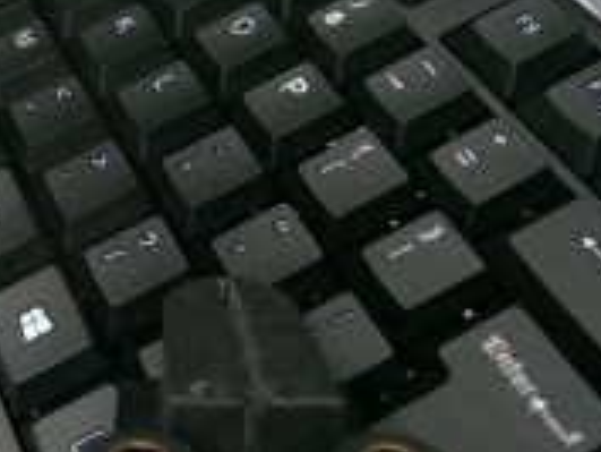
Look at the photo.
- the Enter key located at (521, 399) depth estimate (cm): 11
- measured depth of the spot at pixel (429, 96) (cm): 13
- the spot at pixel (269, 83) / the Enter key located at (521, 399) distance (cm): 7
- lens-to-spot at pixel (96, 175) distance (cm): 13
